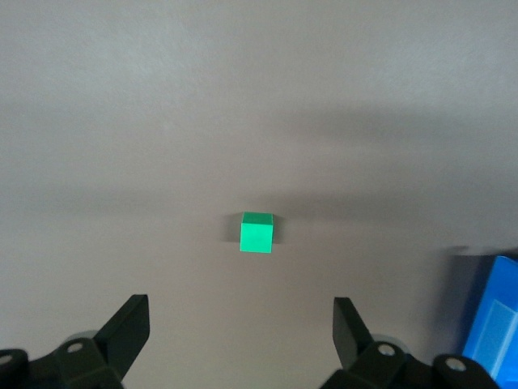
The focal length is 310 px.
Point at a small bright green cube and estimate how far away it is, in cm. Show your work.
Location: (256, 224)
Opposite edges: (255, 251), (258, 213)
Size in pixels = sqrt((258 - 255)^2 + (251 - 213)^2) = 38 px
Physical size ≈ 4.1 cm
Distance = focal length * physical size / size in pixels = 310 * 4.1 / 38 = 33.4 cm
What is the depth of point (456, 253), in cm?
36.0
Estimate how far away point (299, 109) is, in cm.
31.0
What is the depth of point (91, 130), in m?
0.32
